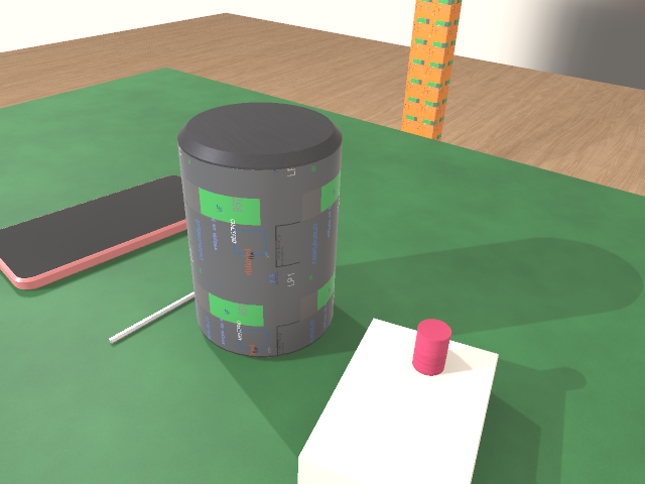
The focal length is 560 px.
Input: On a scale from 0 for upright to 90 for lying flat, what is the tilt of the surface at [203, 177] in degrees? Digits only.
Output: 0
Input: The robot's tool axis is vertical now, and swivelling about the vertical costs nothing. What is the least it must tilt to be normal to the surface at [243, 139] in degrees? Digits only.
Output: 0
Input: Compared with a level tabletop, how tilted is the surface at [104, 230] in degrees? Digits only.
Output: 0
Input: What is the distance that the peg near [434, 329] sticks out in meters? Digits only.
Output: 0.02
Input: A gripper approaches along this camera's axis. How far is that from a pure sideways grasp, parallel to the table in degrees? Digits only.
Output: 32
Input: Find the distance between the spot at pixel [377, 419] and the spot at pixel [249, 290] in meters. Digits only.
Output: 0.08
